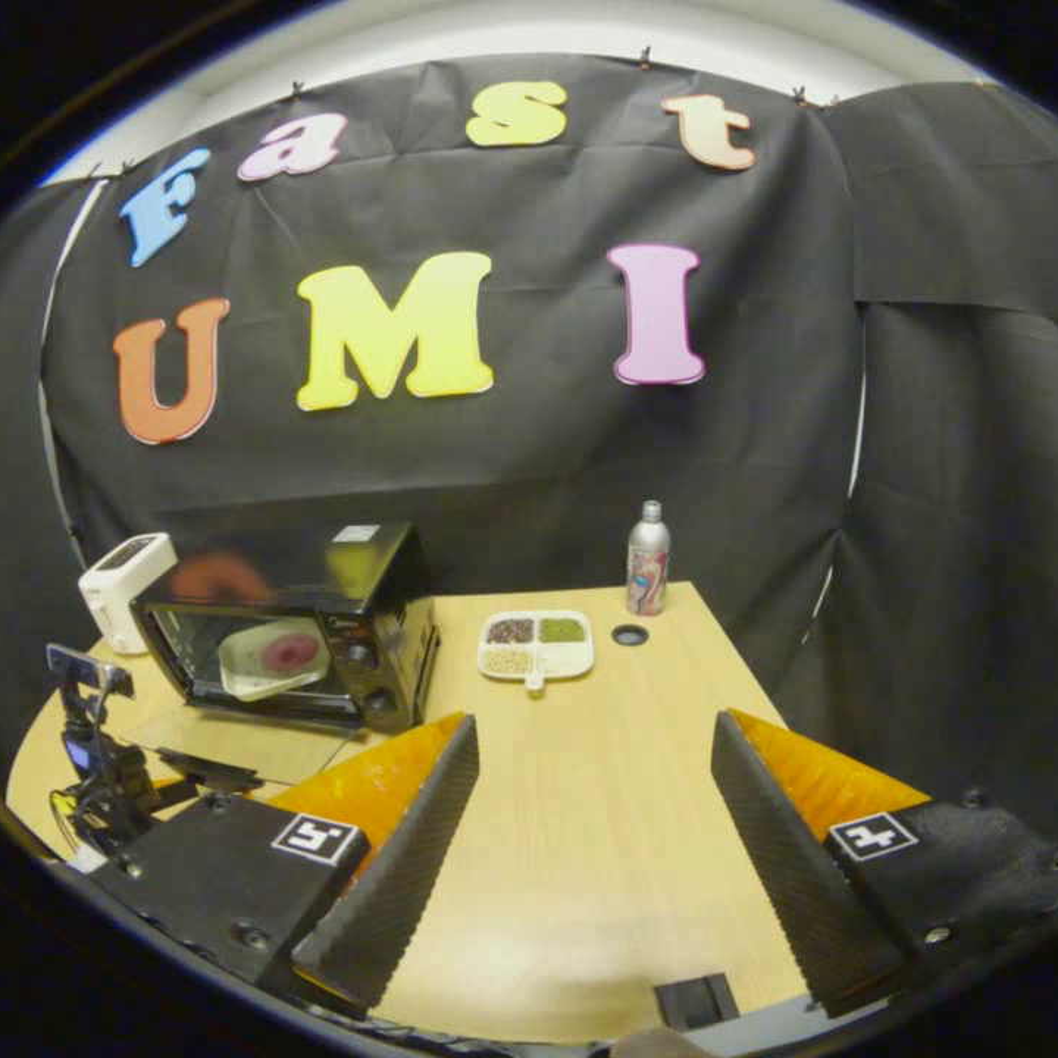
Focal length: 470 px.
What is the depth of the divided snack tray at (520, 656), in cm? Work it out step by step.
Real size ≈ 15.7 cm
Edge pixels: (478, 650), (592, 650)
Apparent size = 592 - 478 = 114 px
Distance = focal length * real size / apparent size = 470 * 15.7 / 114 = 64.7 cm
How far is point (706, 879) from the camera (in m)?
0.289
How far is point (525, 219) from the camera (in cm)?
63.7
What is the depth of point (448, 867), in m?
0.305
